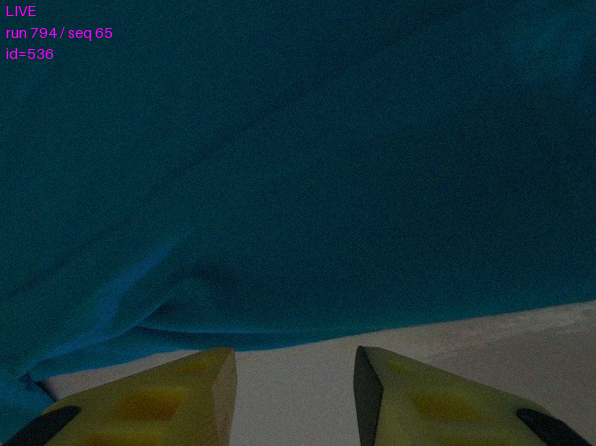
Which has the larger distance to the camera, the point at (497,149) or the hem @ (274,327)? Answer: The hem @ (274,327) is more distant.
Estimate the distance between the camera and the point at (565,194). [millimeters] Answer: Approximately 117 mm.
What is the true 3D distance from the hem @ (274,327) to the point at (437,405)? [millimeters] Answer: About 110 mm apart.
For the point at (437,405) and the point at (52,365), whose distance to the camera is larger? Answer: The point at (52,365), by depth.
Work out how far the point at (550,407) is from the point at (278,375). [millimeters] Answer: Just about 115 mm.
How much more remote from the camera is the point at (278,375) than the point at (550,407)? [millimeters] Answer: About 54 mm further away.
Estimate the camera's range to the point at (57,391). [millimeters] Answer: I'd say 310 mm.
